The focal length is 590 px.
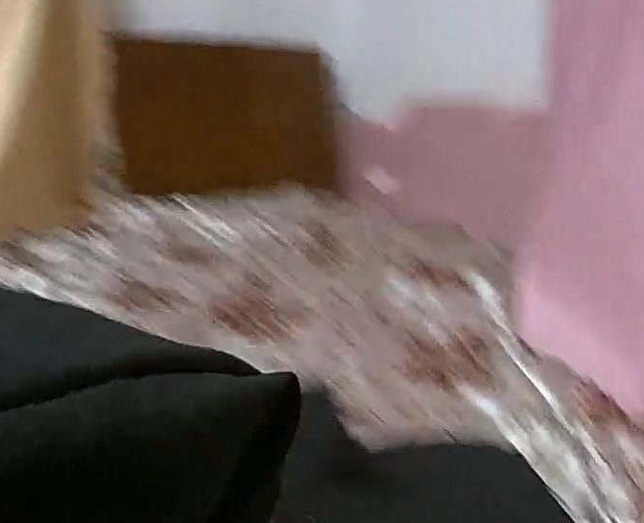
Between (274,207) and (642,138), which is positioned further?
(274,207)

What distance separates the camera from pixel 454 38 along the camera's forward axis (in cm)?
147.5

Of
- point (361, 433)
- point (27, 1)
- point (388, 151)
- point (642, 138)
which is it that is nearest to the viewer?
point (361, 433)

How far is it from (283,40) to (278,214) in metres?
0.699

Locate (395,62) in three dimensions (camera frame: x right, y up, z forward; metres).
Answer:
(0.237, 0.593, 1.704)

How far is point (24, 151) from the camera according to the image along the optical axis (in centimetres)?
122.8

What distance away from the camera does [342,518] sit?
16.66 inches

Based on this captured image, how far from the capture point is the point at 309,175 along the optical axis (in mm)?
1915

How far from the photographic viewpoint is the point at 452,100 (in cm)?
151.2

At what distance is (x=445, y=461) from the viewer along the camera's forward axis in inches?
19.88

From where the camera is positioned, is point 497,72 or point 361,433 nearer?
point 361,433

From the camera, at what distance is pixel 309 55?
1.866 meters

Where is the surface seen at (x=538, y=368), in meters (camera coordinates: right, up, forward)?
(0.294, -0.135, 0.746)

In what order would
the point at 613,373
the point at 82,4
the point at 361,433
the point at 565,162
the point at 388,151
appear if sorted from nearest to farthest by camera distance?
the point at 361,433, the point at 613,373, the point at 565,162, the point at 82,4, the point at 388,151

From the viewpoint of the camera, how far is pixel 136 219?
1.401 meters

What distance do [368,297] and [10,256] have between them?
0.685m

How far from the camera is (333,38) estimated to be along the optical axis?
1.956 m

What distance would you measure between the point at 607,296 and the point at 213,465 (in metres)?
0.936

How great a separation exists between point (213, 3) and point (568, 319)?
1.416m

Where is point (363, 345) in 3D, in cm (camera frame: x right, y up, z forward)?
(5.8, -11.5, 80.9)

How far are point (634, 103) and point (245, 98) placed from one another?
1193 mm

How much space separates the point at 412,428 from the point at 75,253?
797 millimetres
